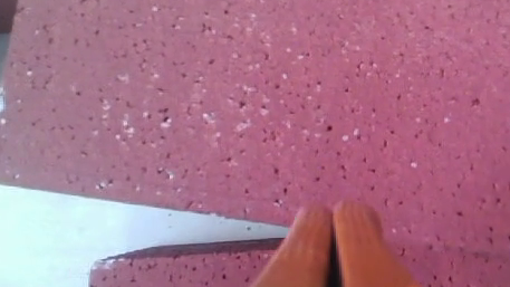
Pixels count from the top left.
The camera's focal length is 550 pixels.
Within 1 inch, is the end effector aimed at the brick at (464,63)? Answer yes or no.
no
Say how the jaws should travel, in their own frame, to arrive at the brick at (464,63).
right by 1.7 inches, up by 0.8 inches, forward by 2.6 inches
